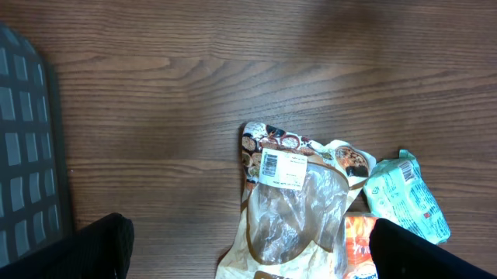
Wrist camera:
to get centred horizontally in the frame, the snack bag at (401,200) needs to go left.
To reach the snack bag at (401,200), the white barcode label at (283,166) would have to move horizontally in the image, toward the right.
